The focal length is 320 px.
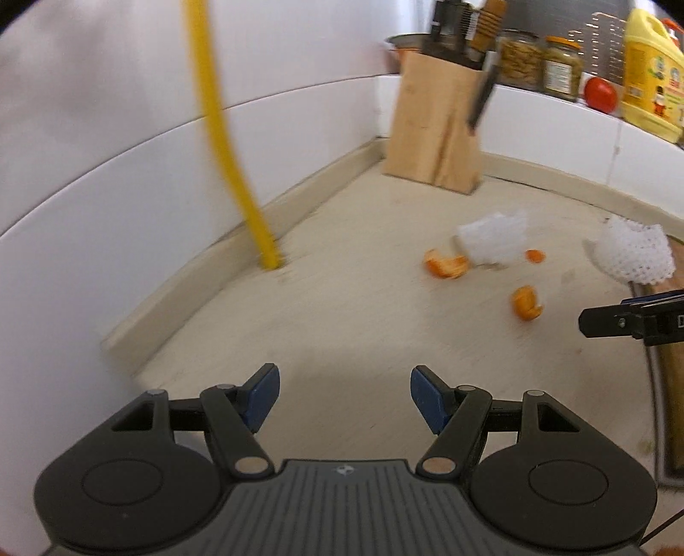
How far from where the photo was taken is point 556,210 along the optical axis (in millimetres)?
402

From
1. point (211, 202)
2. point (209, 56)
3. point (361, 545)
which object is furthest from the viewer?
point (211, 202)

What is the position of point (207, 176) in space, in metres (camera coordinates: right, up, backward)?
(-0.132, 0.119, -0.276)

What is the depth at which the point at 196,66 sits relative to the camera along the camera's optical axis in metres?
0.206

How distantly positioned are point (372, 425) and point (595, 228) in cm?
43.6

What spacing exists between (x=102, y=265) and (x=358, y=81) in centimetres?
46.8

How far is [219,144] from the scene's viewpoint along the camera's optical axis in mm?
257

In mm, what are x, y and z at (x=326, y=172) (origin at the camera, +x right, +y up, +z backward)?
(-24, 181, -435)

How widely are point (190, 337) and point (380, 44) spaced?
0.584 metres

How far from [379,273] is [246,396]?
0.231 metres

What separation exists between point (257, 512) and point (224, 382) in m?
0.204

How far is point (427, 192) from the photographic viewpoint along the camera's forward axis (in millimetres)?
451

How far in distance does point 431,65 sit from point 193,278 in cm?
40.3

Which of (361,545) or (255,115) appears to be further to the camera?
(255,115)

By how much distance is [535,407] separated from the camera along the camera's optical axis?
7.9cm

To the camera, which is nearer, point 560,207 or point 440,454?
point 440,454

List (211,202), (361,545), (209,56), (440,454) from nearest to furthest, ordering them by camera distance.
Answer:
(361,545), (440,454), (209,56), (211,202)

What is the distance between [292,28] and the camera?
0.282 metres

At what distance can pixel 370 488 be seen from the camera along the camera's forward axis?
5.2 cm

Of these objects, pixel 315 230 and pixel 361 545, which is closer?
pixel 361 545

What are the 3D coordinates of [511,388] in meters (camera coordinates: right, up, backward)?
(0.125, -0.067, -0.207)

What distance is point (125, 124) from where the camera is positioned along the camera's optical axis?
181 mm

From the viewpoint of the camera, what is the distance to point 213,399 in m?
0.091
